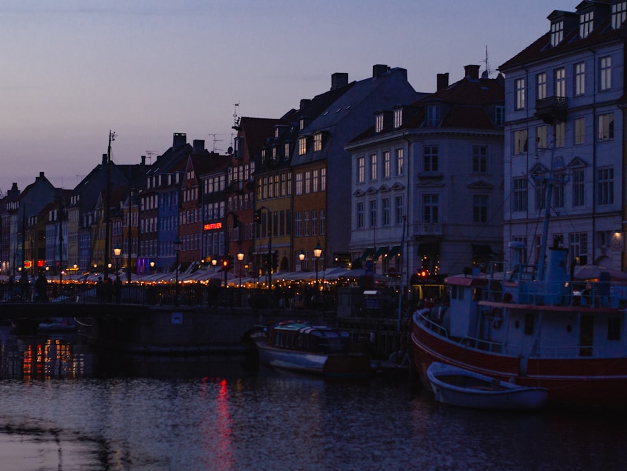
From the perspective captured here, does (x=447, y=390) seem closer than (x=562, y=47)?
Yes

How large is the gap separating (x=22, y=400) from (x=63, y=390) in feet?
13.7

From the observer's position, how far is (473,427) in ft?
142

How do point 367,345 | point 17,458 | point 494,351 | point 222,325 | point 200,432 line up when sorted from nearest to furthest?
point 17,458 < point 200,432 < point 494,351 < point 367,345 < point 222,325

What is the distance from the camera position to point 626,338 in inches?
1815

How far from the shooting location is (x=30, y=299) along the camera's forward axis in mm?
77201

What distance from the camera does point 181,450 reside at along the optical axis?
126 feet

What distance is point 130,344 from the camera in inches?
2989

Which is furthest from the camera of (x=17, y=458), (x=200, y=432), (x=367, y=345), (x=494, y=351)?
(x=367, y=345)

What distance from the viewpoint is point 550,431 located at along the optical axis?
139ft

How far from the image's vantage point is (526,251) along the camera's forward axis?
233 feet

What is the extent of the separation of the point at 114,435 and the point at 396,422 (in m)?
9.93

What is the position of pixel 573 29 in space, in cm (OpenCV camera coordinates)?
(1435, -1137, 6966)

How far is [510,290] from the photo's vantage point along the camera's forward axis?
49426mm

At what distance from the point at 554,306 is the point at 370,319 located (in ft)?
68.9

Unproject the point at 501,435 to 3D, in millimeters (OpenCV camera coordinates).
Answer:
(6190, 6603, 41635)

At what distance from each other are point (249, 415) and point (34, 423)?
26.1 ft

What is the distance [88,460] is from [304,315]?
126ft

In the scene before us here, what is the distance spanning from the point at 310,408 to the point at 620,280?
14.6 meters

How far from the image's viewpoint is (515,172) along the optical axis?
73.0 metres

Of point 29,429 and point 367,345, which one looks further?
point 367,345

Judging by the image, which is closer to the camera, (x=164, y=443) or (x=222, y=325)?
(x=164, y=443)

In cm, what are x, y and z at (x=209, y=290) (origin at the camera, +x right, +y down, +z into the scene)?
(-643, 338, 7783)
